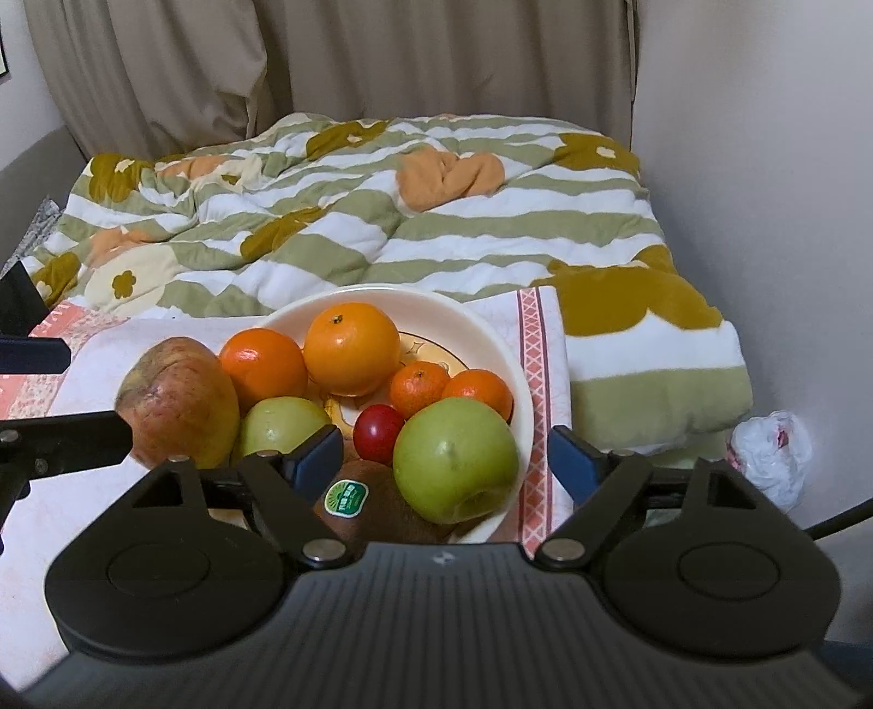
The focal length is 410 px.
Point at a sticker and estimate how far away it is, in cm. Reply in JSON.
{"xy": [344, 500], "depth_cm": 16.3}
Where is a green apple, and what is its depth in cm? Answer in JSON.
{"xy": [456, 454], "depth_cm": 14.9}
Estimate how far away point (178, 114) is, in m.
1.045
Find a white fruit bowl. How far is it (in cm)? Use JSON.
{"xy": [437, 328], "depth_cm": 26.3}
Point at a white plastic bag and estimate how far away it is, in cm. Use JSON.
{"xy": [771, 449], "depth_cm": 42.9}
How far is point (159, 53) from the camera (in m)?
0.853
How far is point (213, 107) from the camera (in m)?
1.069
